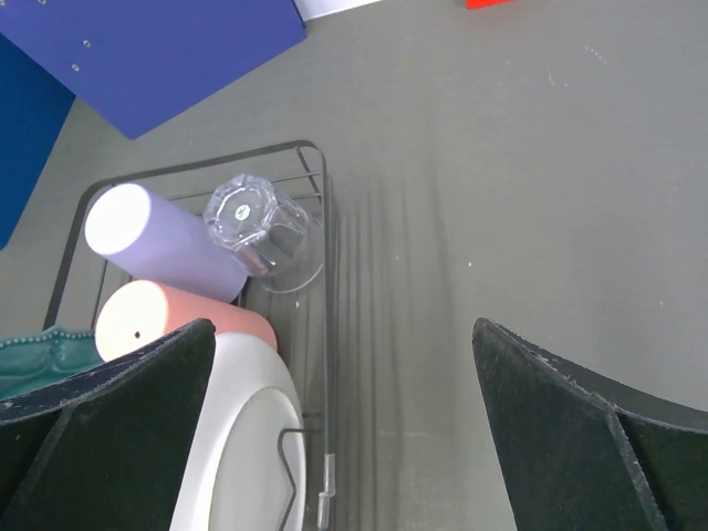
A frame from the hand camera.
| the teal scalloped plate at (35, 362) offset from the fingertips along pointing direction | 6.4 centimeters |
| tool tip to the white plate at (235, 480) | 13.9 centimeters |
| the teal scalloped plate at (35, 362) offset from gripper (L/R) | left by 22.0 centimeters |
